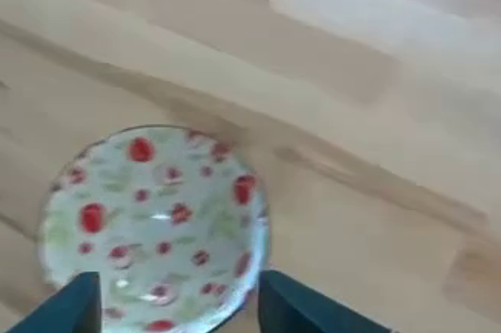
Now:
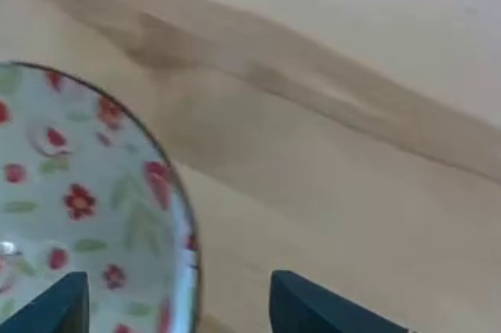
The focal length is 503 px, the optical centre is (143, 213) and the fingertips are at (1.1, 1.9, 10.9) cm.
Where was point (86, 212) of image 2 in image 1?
[184, 220]
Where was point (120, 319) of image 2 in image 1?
[206, 280]
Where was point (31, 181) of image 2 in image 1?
[151, 201]
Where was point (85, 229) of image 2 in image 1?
[182, 230]
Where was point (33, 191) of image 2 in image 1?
[151, 206]
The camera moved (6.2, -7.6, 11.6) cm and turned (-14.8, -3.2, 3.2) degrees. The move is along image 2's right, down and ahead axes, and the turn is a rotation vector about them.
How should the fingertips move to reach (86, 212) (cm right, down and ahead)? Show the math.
Match in image 1: (184, 220)
Lens distortion: small
With the camera's turn undone = (184, 220) rotated by (14.8, 3.2, -3.2) degrees = (211, 84)
Shift in y = 84 - 212 = -128 px
Pixels from centre = 84 - 213 = -129 px
Depth = (focal length × move down - pixels from centre × move ahead) / shift = (503 × (-7.6) - (-129) × 11.6) / (-128) = (-3822.8 - (-1496.4)) / (-128) = -2326.4 / (-128) = 18.2 cm
Right of the camera = (x - centre x) × depth / focal length = (86 - 143) × 18.2 / 503 = -2.1 cm
Down from the camera = (y - centre y) × depth / focal length = (212 - 213) × 18.2 / 503 = 0.0 cm
Offset = (right, down, depth) - fingertips = (-2.1, 0.0, 18.2) - (1.1, 1.9, 10.9) = (-3.2, -1.9, 7.3) cm
Between the fingers? no
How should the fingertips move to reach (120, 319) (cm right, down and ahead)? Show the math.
Match in image 1: (206, 280)
Lens distortion: small
With the camera's turn undone = (206, 280) rotated by (14.8, 3.2, -3.2) degrees = (235, 145)
Shift in y = 145 - 319 = -174 px
Pixels from centre = 145 - 213 = -68 px
Depth = (focal length × move down - pixels from centre × move ahead) / shift = (503 × (-7.6) - (-68) × 11.6) / (-174) = (-3822.8 - (-788.8)) / (-174) = -3034 / (-174) = 17.4 cm
Right of the camera = (x - centre x) × depth / focal length = (120 - 143) × 17.4 / 503 = -0.8 cm
Down from the camera = (y - centre y) × depth / focal length = (319 - 213) × 17.4 / 503 = 3.7 cm
Offset = (right, down, depth) - fingertips = (-0.8, 3.7, 17.4) - (1.1, 1.9, 10.9) = (-1.9, 1.8, 6.5) cm
Between the fingers? no
